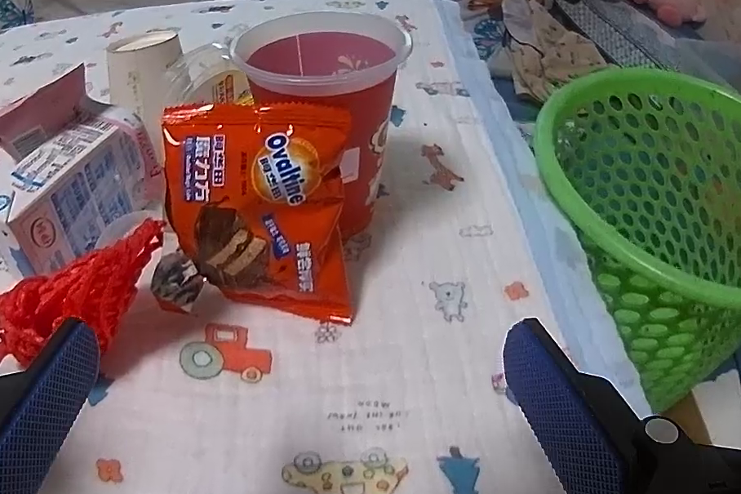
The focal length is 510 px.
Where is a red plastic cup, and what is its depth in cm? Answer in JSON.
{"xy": [308, 57], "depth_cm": 28.7}
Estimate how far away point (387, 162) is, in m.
0.348
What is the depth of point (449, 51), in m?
0.498
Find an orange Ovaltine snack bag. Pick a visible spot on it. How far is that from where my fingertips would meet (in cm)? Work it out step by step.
Where the fingertips would meet: pixel (304, 320), depth ≈ 12.9 cm
Orange Ovaltine snack bag: pixel (254, 186), depth ≈ 21.5 cm
Forward = object depth − fingertip depth = 21.5 − 12.9 = 8.6 cm
Right of the fingertips ≈ -2.1 cm
Down from the fingertips ≈ -3.4 cm
Distance = √(forward² + right² + down²) = √(8.6² + (-2.1)² + (-3.4)²) = 9.5 cm
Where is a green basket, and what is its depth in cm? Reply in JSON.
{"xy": [707, 219], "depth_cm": 37.7}
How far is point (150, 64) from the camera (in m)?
0.315
